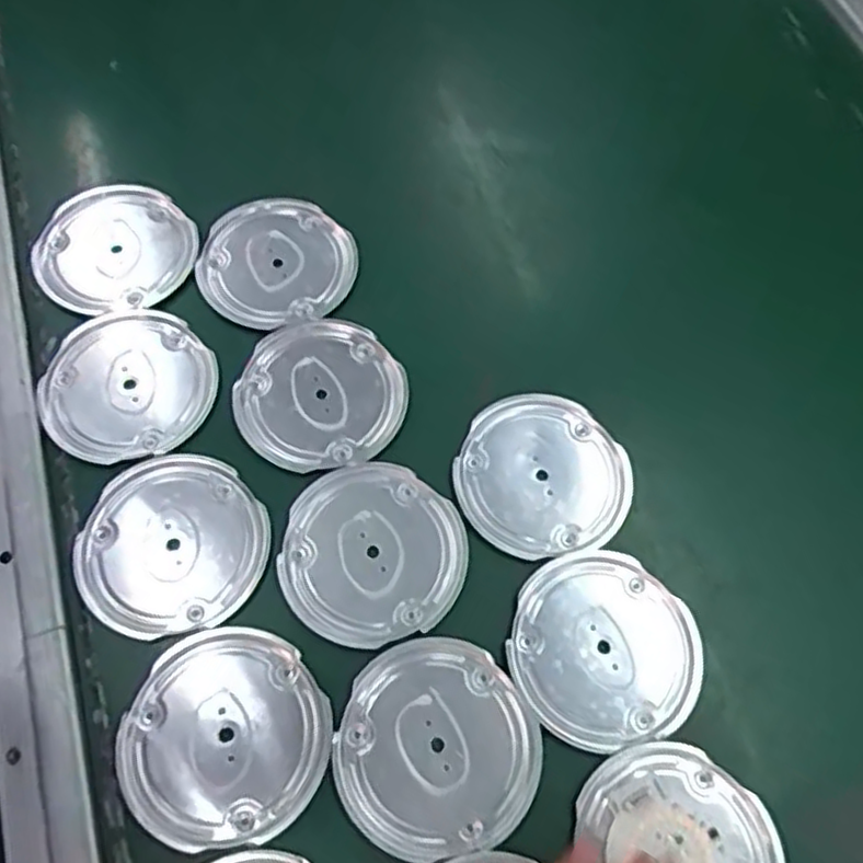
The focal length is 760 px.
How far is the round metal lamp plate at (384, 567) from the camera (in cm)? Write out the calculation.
Opposite edges: (277, 556), (469, 556)
True size ~ 11.2 cm
Apparent size = 469 - 277 = 192 px
Depth = focal length * true size / apparent size = 760 * 11.2 / 192 = 44.3 cm
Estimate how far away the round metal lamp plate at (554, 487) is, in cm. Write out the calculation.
Opposite edges: (452, 477), (633, 477)
True size ~ 11.2 cm
Apparent size = 633 - 452 = 181 px
Depth = focal length * true size / apparent size = 760 * 11.2 / 181 = 47.0 cm
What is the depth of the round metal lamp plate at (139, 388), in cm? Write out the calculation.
Opposite edges: (36, 389), (218, 389)
True size ~ 11.5 cm
Apparent size = 218 - 36 = 182 px
Depth = focal length * true size / apparent size = 760 * 11.5 / 182 = 48.0 cm
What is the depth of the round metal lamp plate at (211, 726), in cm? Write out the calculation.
Opposite edges: (225, 626), (223, 849)
True size ~ 11.7 cm
Apparent size = sqrt((225 - 223)**2 + (849 - 626)**2) = 223 px
Depth = focal length * true size / apparent size = 760 * 11.7 / 223 = 39.9 cm
